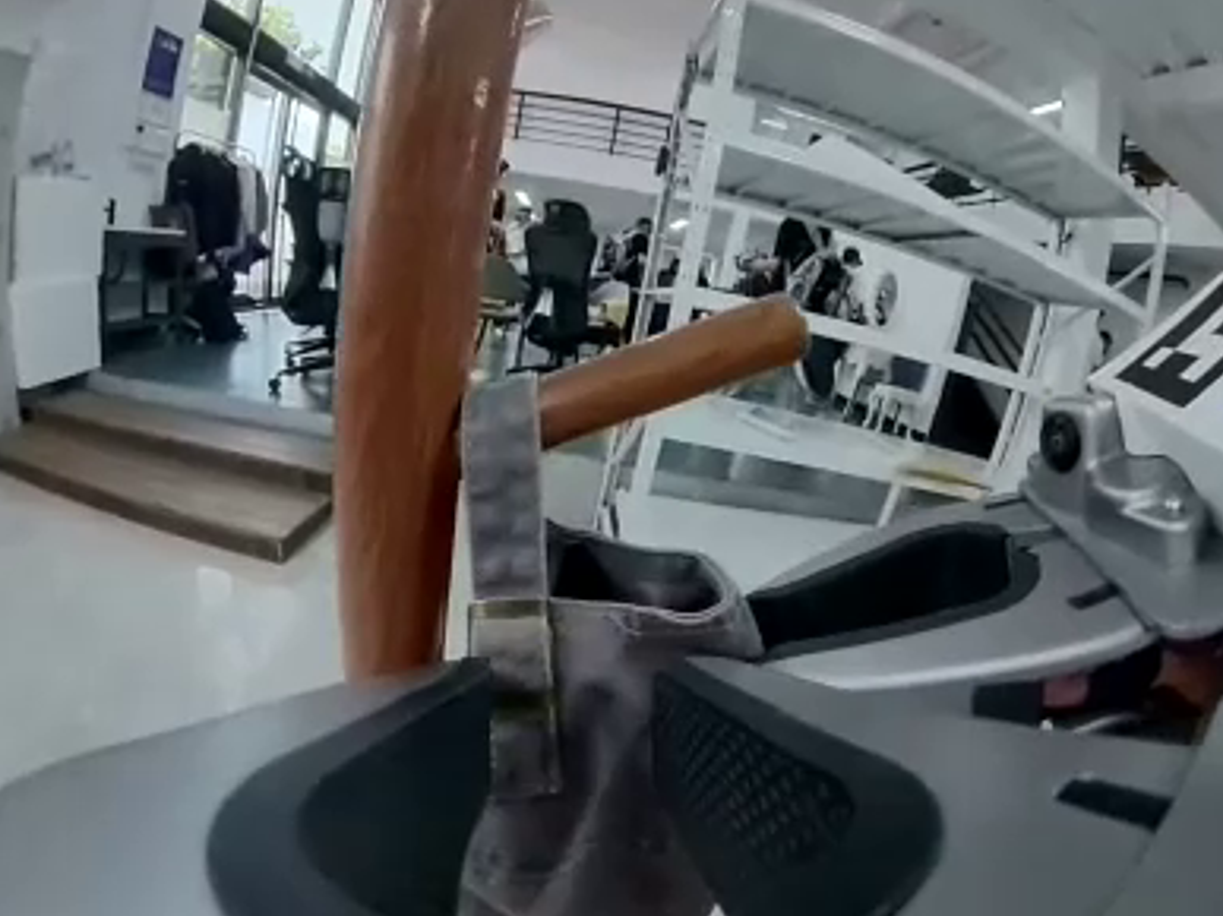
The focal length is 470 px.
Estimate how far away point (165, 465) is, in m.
1.537
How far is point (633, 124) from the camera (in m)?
6.009
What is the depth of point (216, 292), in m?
2.985
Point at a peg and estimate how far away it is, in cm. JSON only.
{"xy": [671, 367], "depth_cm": 11.0}
